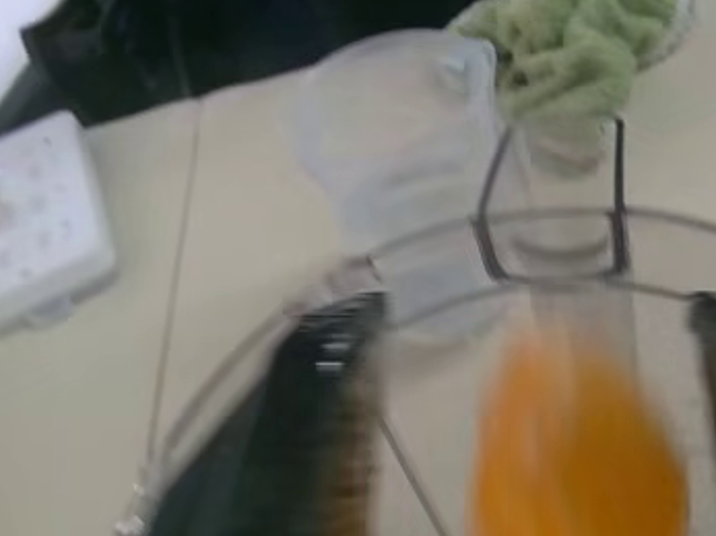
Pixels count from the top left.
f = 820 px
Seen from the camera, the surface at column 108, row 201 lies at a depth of 543 mm.
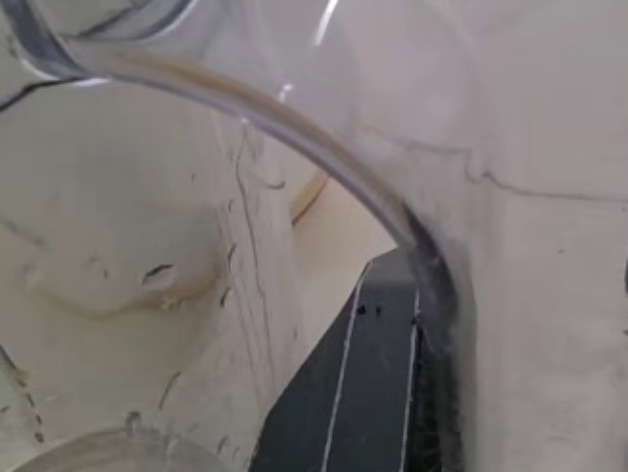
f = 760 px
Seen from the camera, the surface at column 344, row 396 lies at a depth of 65 mm.
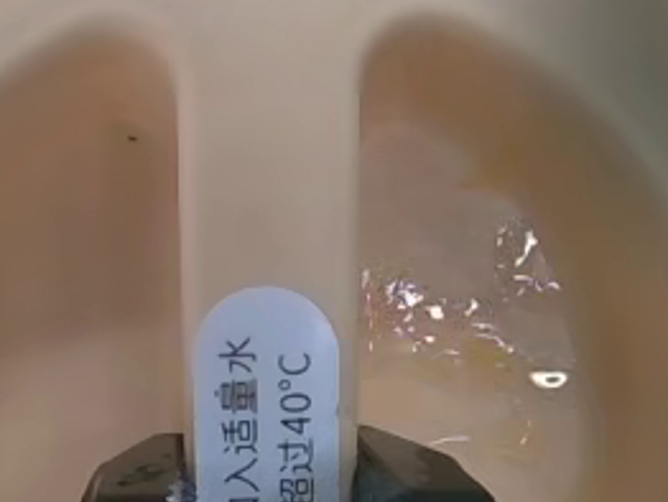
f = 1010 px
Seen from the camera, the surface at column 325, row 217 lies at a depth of 92 mm.
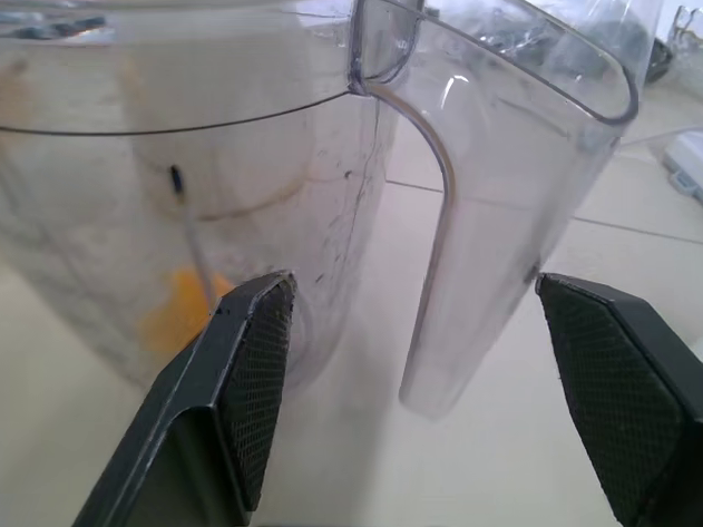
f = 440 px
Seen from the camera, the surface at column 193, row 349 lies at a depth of 66 mm.
